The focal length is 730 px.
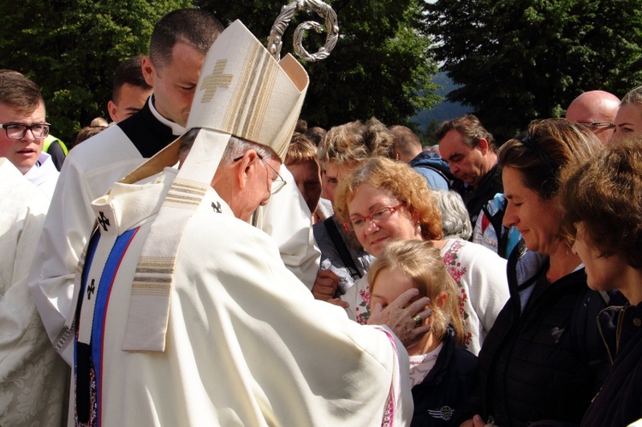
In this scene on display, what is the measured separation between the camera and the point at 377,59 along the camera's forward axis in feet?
88.6

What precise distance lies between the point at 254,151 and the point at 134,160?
3.95ft

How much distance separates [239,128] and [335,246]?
1833 millimetres

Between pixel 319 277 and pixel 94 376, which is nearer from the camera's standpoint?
pixel 94 376

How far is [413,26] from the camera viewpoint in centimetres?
2716

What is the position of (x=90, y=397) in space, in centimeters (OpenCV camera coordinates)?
(-72, 57, 226)

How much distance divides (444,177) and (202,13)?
269cm

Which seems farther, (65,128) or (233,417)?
(65,128)

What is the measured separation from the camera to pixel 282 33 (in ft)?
9.45

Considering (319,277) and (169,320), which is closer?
(169,320)

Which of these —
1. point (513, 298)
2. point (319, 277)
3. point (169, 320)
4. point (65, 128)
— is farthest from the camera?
point (65, 128)

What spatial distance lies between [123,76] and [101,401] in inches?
135

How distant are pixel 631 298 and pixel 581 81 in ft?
78.1

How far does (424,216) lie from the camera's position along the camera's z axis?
3.62m

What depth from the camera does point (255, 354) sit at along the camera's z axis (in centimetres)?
209

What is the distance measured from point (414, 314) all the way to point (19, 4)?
23227mm

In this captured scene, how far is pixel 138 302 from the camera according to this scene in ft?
6.68

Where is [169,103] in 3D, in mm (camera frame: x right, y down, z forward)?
(-699, -504, 3348)

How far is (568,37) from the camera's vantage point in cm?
2447

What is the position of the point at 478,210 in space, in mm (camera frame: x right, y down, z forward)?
(1213, -26, 5586)

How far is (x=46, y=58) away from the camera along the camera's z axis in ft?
72.1

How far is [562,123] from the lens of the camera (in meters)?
2.95

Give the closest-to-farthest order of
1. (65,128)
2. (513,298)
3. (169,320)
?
(169,320) → (513,298) → (65,128)
